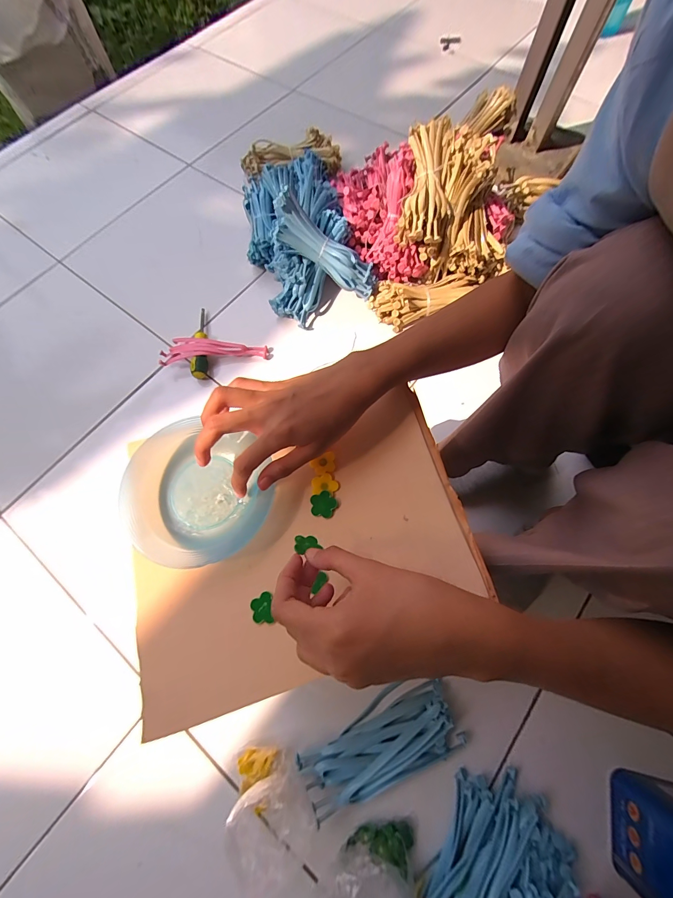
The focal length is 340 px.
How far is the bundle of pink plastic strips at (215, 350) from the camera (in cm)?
64.5
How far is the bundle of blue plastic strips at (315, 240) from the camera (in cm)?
62.7
